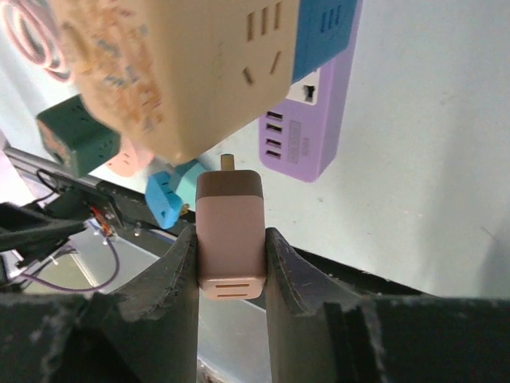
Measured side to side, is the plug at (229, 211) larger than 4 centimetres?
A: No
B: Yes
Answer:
A
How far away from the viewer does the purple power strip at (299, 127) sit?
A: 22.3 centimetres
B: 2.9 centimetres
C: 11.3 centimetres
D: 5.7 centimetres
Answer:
A
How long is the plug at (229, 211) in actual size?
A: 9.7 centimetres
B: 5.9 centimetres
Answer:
B
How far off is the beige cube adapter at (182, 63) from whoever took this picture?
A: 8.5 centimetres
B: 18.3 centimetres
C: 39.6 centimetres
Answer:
A
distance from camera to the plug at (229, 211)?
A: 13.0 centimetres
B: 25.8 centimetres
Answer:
A
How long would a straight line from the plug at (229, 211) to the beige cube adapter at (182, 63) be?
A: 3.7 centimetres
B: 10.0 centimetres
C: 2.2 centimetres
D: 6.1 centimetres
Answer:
D
